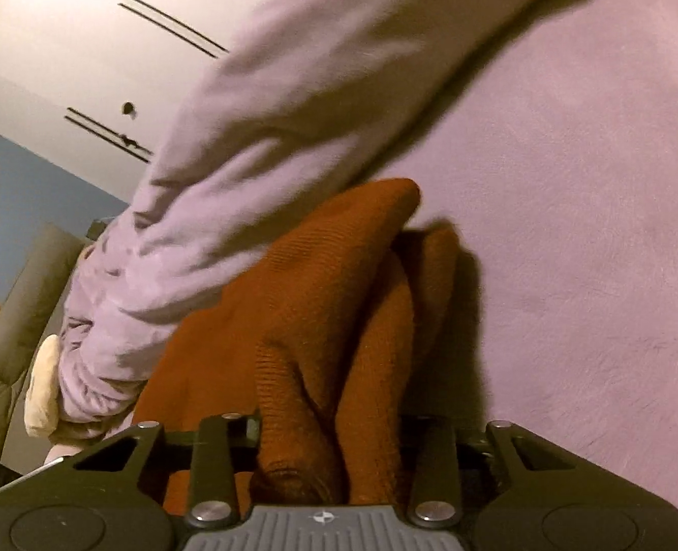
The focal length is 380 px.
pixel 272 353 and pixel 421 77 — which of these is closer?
pixel 272 353

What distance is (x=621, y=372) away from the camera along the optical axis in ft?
0.299

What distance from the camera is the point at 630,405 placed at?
8.4 centimetres

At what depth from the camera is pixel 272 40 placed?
0.224 m

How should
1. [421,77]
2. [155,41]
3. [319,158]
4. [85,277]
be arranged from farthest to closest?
[155,41] > [85,277] > [319,158] > [421,77]

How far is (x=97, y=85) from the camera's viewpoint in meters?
1.656

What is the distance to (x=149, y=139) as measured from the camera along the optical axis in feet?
6.493

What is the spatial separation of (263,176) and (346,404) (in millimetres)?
231

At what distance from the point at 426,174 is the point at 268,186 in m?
0.126

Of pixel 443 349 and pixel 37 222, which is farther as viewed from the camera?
pixel 37 222

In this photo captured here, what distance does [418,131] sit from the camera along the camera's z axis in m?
0.244

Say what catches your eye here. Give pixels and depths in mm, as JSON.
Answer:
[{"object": "white wardrobe", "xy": [65, 43], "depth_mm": 1407}]

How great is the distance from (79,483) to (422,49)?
10.24 inches

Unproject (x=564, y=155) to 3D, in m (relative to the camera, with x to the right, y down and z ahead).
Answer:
(0.102, -0.056, 0.143)

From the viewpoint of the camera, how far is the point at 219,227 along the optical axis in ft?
1.027

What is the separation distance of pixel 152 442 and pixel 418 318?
89mm

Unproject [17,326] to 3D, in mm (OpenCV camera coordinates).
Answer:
(-1347, 176, 1147)

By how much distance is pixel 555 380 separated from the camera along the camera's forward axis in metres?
0.110
